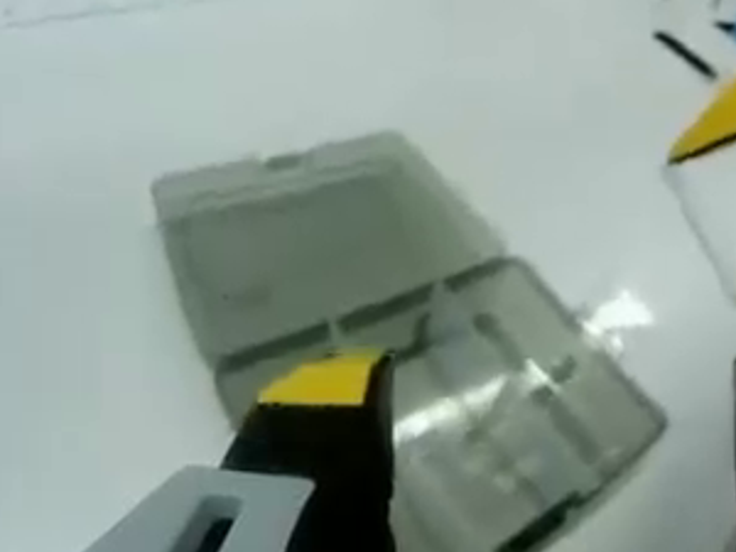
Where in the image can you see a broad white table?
(42,84)

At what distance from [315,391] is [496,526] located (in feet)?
0.52

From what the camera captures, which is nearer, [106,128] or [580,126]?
[106,128]

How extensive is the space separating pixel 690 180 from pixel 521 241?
180 millimetres

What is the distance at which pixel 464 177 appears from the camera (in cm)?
35.7

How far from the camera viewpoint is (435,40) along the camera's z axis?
469 mm

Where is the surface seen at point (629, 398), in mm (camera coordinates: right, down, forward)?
(114, 62, 216)

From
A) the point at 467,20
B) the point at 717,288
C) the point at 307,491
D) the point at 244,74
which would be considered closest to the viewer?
the point at 307,491

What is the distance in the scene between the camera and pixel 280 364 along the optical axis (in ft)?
0.73

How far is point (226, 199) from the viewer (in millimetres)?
286

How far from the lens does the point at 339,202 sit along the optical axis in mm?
302

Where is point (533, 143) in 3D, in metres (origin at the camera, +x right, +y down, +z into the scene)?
(0.133, -0.106, 0.395)

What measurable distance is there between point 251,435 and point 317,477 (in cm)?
1.7

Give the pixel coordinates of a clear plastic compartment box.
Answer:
(484, 403)

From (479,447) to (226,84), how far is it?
303 mm

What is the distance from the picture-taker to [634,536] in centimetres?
21.5

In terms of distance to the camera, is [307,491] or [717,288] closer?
[307,491]

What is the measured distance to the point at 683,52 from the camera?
57.5 cm

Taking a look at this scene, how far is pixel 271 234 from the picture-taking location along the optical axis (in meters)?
0.28
